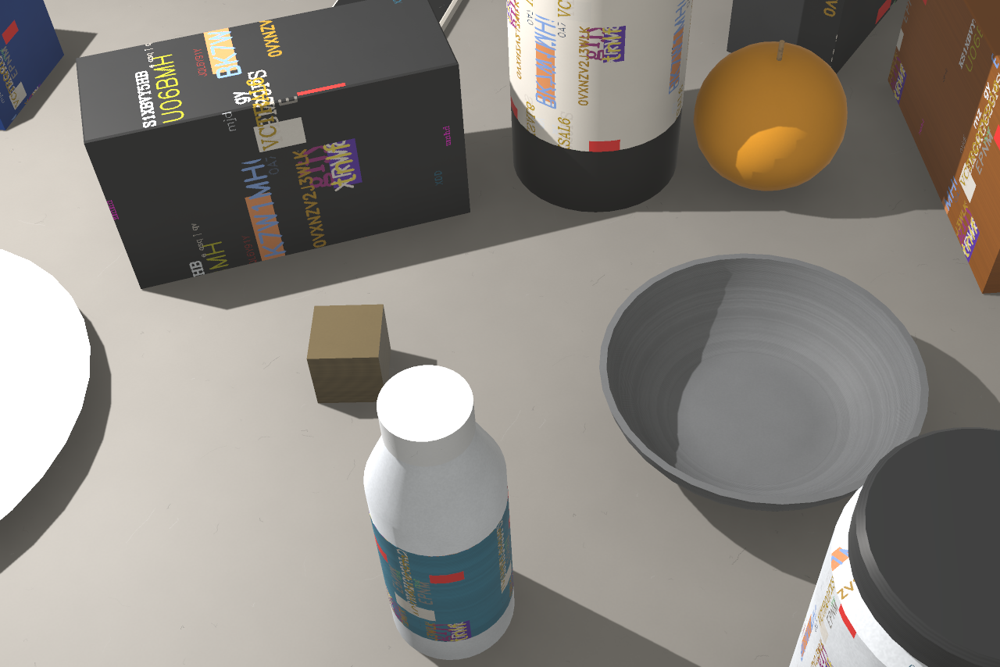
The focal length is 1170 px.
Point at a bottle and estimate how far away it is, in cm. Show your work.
Location: (441, 515)
Endpoints: (370, 517), (508, 507)
Size in pixels = sqrt((508 - 370)^2 + (517 - 507)^2) = 138 px
Physical size ≈ 4.6 cm
Distance = focal length * physical size / size in pixels = 1170 * 4.6 / 138 = 39.0 cm
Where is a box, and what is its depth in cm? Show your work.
Location: (276, 136)
Endpoints: (96, 175), (461, 103)
Size in pixels = sqrt((461 - 96)^2 + (175 - 103)^2) = 372 px
Physical size ≈ 16.8 cm
Distance = focal length * physical size / size in pixels = 1170 * 16.8 / 372 = 52.8 cm
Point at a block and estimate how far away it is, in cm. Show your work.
Location: (348, 353)
Endpoints: (348, 305), (348, 401)
Size in pixels = 401 - 305 = 96 px
Physical size ≈ 4.3 cm
Distance = focal length * physical size / size in pixels = 1170 * 4.3 / 96 = 52.4 cm
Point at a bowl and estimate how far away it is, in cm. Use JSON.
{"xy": [762, 380], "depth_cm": 51.8}
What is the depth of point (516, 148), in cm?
60.6
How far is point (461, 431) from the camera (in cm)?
35.6
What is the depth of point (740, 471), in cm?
48.6
